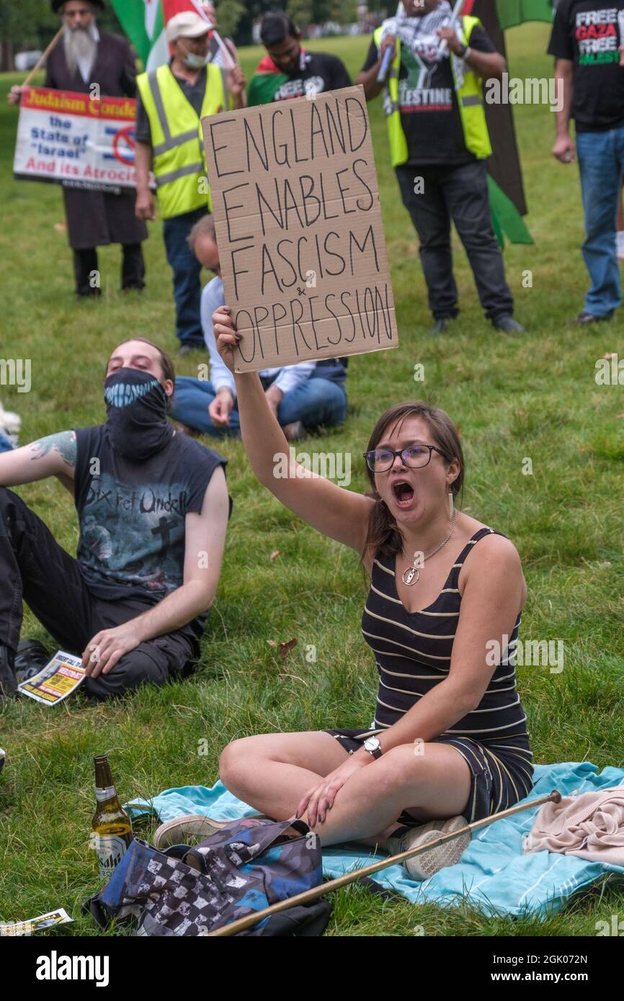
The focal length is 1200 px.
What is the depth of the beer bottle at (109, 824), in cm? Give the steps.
Edge pixels: (104, 755), (104, 879)
Real span ≈ 37.1 cm
Apparent span = 879 - 755 = 124 px
Depth = focal length * real span / apparent span = 1200 * 37.1 / 124 = 359.0 cm
